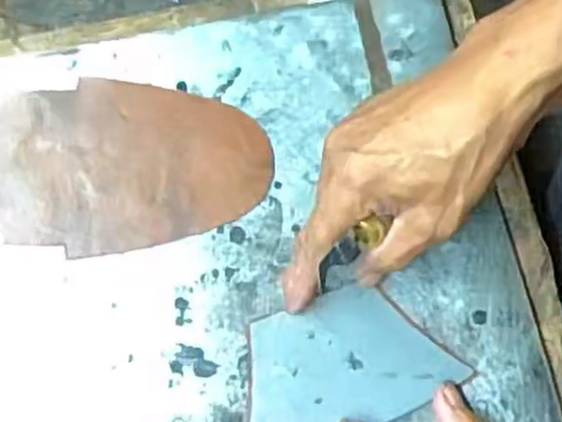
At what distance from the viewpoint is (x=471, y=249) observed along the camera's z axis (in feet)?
1.342

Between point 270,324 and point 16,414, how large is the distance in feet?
0.453

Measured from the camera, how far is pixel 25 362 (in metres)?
0.389

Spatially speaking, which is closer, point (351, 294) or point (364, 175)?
point (364, 175)

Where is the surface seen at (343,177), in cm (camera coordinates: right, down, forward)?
(2.9, -1.5, 34.6)

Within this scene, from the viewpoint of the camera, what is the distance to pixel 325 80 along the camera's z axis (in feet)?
1.428

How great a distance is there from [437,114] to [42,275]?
226mm

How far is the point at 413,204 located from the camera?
34.4cm

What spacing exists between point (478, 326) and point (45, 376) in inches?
9.05

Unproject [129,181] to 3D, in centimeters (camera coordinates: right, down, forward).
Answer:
(-8.6, -1.7, 41.8)

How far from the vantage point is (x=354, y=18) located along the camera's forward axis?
0.444 meters

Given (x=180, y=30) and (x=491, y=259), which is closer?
(x=491, y=259)

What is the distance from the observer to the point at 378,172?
0.340 meters

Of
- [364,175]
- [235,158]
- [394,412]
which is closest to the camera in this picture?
[364,175]

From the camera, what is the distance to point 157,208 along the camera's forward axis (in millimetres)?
413

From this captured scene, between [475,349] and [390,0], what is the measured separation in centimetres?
21.0

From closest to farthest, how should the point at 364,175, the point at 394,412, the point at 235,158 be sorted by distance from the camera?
1. the point at 364,175
2. the point at 394,412
3. the point at 235,158

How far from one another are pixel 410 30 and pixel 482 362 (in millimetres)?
195

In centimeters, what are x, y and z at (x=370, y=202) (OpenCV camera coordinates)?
(4.2, -0.4, 34.9)

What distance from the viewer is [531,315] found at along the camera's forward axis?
0.398 metres

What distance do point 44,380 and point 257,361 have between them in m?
0.111

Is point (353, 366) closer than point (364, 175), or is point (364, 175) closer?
point (364, 175)

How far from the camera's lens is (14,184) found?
0.418 m
